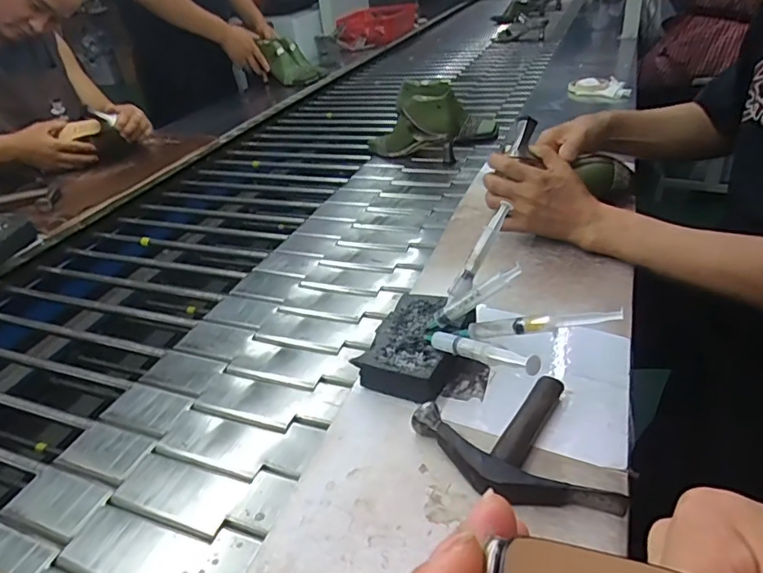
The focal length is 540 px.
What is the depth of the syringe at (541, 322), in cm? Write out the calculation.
Endpoints: (458, 332), (623, 316)
Real size ~ 15.4 cm
Apparent size = sqrt((623 - 458)**2 + (332 - 316)**2) = 166 px
Depth = focal length * real size / apparent size = 540 * 15.4 / 166 = 50.1 cm
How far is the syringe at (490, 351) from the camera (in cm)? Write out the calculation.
Endpoints: (425, 338), (540, 367)
Real size ~ 10.2 cm
Apparent size = sqrt((540 - 425)**2 + (367 - 338)**2) = 119 px
Depth = focal length * real size / apparent size = 540 * 10.2 / 119 = 46.3 cm
